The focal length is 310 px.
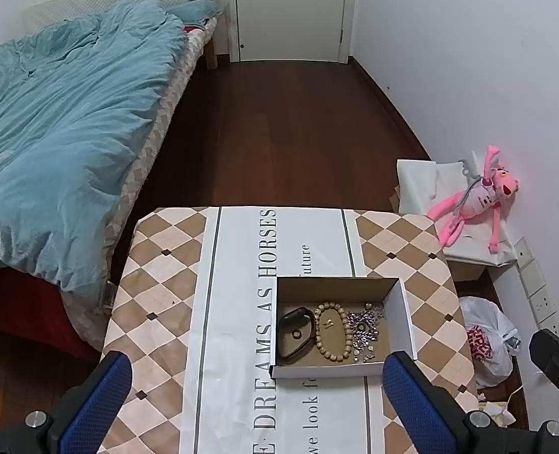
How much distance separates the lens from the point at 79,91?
0.69 m

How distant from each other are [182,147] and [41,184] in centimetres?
108.3

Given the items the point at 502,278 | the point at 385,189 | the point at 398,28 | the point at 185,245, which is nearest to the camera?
the point at 185,245

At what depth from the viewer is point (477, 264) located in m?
0.84

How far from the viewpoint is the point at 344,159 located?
1.41 m

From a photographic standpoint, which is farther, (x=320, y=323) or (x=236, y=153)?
(x=236, y=153)

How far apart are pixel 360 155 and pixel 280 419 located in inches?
51.32

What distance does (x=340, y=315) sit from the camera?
1.434 ft

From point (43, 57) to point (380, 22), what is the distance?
2018 millimetres

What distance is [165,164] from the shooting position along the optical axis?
1.34 m

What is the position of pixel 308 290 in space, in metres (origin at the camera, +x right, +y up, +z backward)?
(0.041, -0.088, -0.424)

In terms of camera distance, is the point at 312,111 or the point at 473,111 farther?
the point at 312,111

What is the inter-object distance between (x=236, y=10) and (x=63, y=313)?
2.25 m

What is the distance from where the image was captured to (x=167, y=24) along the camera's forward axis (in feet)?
3.75

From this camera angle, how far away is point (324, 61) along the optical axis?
2.28 metres

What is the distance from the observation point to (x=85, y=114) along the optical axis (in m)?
0.59

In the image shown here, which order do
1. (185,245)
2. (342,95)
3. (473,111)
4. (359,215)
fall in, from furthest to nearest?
(342,95) > (473,111) > (359,215) > (185,245)

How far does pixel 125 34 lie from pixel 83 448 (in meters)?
1.49

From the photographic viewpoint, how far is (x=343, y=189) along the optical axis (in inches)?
50.43

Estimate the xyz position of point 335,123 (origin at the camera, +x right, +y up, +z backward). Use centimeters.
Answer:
(30.8, 57.1, -162.4)

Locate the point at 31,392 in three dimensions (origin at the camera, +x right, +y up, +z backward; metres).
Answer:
(-0.783, -0.503, -0.644)

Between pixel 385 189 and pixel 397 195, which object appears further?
pixel 385 189

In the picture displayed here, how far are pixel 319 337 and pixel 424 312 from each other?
18.3cm
